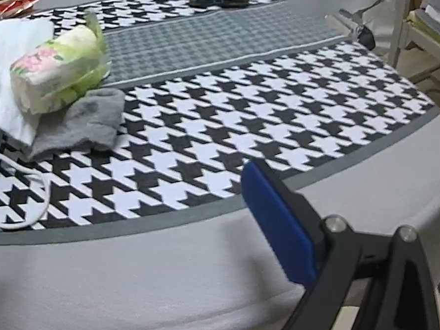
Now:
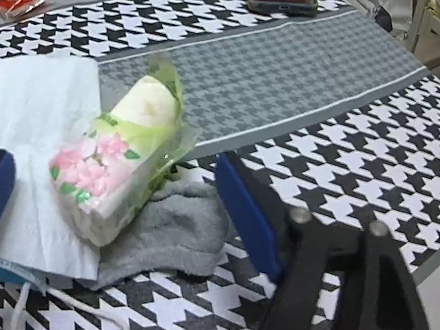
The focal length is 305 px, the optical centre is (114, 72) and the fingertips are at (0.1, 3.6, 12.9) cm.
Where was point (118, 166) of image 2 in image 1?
[48, 61]
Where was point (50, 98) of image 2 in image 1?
[18, 41]
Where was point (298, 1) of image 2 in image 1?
out of view
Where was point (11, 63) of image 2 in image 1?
out of view
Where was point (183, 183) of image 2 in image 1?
[98, 90]
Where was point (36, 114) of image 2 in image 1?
[7, 50]
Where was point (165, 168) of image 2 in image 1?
[85, 79]
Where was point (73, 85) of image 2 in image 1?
[33, 35]
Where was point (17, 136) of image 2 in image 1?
out of view
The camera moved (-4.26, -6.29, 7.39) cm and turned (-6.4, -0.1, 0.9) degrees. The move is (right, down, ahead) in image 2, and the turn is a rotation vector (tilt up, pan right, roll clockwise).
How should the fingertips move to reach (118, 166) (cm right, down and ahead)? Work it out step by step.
Same point in image 1: (48, 61)
Lens distortion: small
Corrected for the turn = (48, 61) rotated by (6.4, 0.1, -0.9) degrees = (47, 28)
Shift in y = 28 - 166 = -138 px
Pixels from centre = 28 - 72 = -44 px
Depth = (focal length · move down - pixels from centre · move ahead) / shift = (305 · (-6.29) - (-44) · 7.39) / (-138) = (-1918.45 - (-325.16)) / (-138) = -1593.29 / (-138) = 11.5 cm
Right of the camera = (x - centre x) · depth / focal length = (118 - 114) · 11.5 / 305 = 0.2 cm
Down from the camera = (y - centre y) · depth / focal length = (166 - 72) · 11.5 / 305 = 3.5 cm
Offset = (right, down, depth) - fingertips = (0.2, 3.5, 11.5) - (0.1, 3.6, 12.9) = (0.1, -0.1, -1.4) cm
Is that point where the fingertips would close? yes
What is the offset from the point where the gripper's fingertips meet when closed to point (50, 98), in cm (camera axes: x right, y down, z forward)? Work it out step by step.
Same point in image 1: (18, 41)
Lens distortion: small
Corrected for the turn = (18, 41) rotated by (6.4, 0.1, -0.9) degrees = (16, 8)
Shift in y = 8 - 98 = -90 px
Pixels from centre = 8 - 72 = -64 px
Depth = (focal length · move down - pixels from centre · move ahead) / shift = (305 · (-6.29) - (-64) · 7.39) / (-90) = (-1918.45 - (-472.96)) / (-90) = -1445.49 / (-90) = 16.1 cm
Right of the camera = (x - centre x) · depth / focal length = (50 - 114) · 16.1 / 305 = -3.4 cm
Down from the camera = (y - centre y) · depth / focal length = (98 - 72) · 16.1 / 305 = 1.4 cm
Offset = (right, down, depth) - fingertips = (-3.4, 1.4, 16.1) - (0.1, 3.6, 12.9) = (-3.5, -2.2, 3.2) cm
Is that point where the fingertips would close? no
